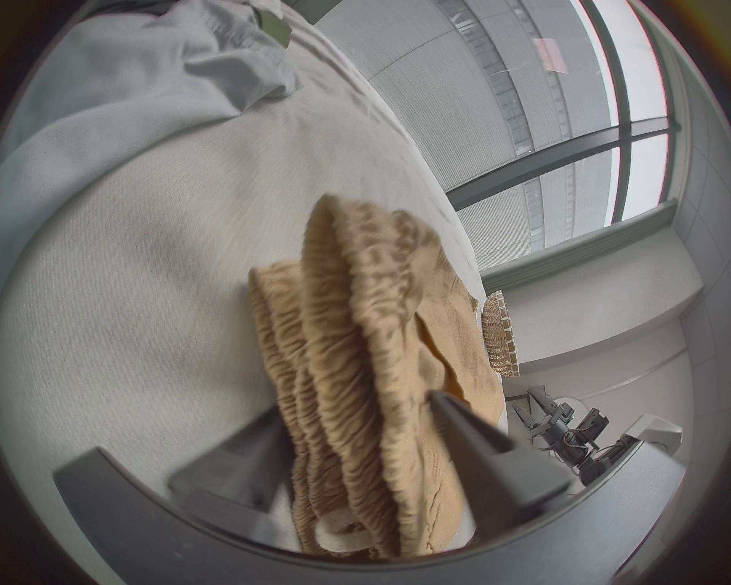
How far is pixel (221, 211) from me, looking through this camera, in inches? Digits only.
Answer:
2.6
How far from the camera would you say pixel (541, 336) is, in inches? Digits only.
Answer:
54.2
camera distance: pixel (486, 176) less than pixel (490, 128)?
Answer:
nope
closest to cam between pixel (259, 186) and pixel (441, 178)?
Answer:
pixel (259, 186)
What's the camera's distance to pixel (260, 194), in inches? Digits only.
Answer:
3.2
